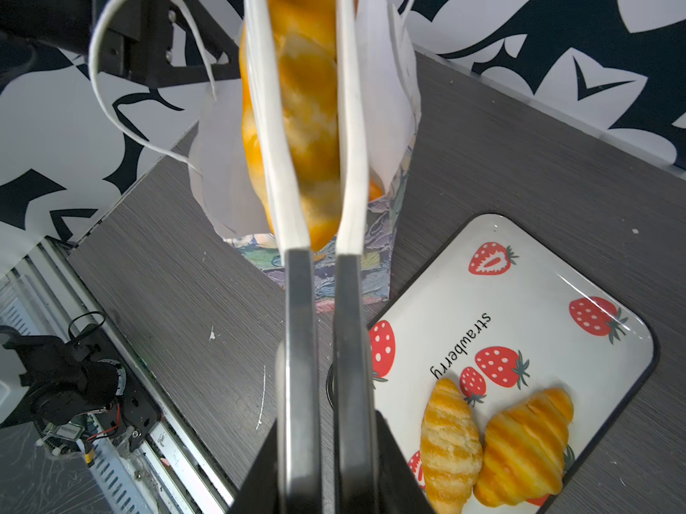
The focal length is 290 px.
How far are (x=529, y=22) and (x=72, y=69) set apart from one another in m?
0.683

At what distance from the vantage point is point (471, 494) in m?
0.342

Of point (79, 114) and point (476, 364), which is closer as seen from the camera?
point (476, 364)

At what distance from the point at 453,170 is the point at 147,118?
0.567 meters

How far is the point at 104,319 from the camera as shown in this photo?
1.466ft

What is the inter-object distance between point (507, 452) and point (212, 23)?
18.10 inches

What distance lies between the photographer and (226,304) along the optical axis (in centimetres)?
45.2

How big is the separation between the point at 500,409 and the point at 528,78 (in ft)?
1.524

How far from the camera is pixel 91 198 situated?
0.555 meters

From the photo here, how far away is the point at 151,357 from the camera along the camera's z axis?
1.447ft

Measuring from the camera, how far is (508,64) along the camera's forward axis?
47.3 centimetres

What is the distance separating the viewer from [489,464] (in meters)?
0.327

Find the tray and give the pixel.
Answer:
[538, 284]

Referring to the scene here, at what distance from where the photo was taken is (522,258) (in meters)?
0.415

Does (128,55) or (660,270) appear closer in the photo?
(128,55)

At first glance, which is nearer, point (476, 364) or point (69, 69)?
point (476, 364)

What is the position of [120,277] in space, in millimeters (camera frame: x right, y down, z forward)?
(-389, 34, 488)

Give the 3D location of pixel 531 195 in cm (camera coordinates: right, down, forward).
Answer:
(28.3, -8.7, 44.5)
